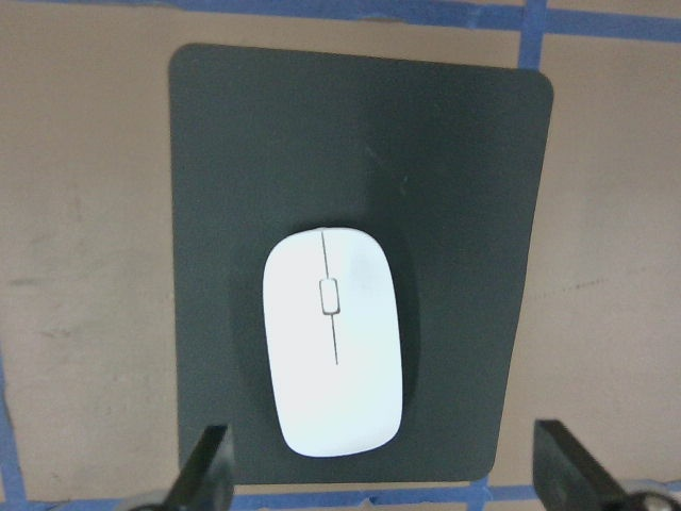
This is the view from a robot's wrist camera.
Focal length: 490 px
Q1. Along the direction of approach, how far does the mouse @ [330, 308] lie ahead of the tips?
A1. 7.0cm

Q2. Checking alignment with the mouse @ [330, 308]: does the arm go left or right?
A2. left

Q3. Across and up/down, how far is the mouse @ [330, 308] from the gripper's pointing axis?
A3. left by 1.8cm; up by 2.6cm

